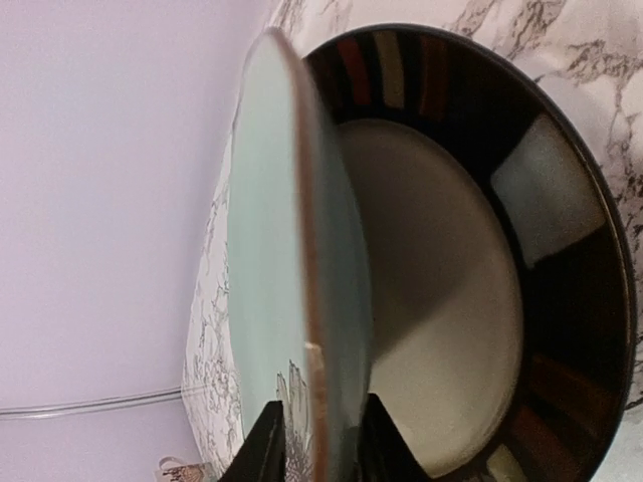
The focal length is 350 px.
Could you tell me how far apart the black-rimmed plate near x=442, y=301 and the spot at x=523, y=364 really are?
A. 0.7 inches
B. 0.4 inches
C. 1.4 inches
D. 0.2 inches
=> C
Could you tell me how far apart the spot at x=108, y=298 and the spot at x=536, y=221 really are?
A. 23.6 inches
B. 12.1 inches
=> A
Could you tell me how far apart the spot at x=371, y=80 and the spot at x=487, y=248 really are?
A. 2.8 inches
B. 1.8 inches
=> A
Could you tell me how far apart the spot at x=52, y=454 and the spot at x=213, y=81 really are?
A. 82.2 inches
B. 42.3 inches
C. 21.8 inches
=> B
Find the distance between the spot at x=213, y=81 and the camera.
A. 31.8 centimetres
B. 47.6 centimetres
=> A
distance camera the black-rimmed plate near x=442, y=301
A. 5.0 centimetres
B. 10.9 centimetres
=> B
